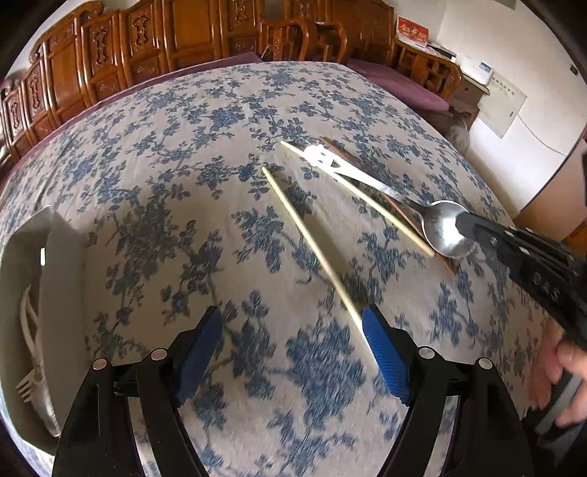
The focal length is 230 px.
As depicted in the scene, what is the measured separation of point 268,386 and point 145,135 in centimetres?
33.1

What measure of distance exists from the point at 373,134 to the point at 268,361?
0.958 ft

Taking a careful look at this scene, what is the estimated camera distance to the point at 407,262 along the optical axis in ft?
0.57

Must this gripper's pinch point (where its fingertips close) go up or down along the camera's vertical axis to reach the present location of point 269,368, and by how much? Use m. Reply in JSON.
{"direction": "down", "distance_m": 0.040}

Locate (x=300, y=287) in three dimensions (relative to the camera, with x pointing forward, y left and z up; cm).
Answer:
(15.6, -0.5, -2.6)

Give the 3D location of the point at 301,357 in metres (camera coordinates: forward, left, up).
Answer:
(0.133, -0.005, -0.068)

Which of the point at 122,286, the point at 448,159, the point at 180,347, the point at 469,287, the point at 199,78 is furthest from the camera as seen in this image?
the point at 199,78

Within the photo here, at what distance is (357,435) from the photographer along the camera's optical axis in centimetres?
10.7

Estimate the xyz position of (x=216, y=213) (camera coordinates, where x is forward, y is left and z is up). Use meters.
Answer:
(0.180, 0.064, 0.030)

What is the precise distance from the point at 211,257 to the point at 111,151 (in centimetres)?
25.2

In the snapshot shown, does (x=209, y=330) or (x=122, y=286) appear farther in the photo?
(x=122, y=286)

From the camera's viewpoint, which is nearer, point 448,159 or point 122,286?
point 122,286

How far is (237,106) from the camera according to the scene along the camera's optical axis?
0.899 ft

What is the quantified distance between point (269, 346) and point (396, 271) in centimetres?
11.3

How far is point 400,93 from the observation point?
25.32 inches

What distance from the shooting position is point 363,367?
0.431 ft

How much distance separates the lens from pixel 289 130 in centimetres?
24.8

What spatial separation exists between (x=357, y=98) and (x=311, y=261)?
0.34 metres

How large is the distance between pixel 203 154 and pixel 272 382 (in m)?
0.23

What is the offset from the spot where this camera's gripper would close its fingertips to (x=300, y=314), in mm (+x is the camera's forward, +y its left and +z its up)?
(16, -5, -8)

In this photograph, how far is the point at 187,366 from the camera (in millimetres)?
71

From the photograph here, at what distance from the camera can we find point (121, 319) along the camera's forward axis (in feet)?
0.42

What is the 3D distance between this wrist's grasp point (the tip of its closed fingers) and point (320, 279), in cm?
3.8

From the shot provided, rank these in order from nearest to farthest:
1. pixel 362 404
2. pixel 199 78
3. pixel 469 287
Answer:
1. pixel 362 404
2. pixel 469 287
3. pixel 199 78

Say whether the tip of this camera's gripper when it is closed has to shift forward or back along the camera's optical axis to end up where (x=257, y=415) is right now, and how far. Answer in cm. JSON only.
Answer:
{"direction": "back", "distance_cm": 1.9}

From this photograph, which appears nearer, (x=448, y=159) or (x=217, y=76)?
(x=448, y=159)

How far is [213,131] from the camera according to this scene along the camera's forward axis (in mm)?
239
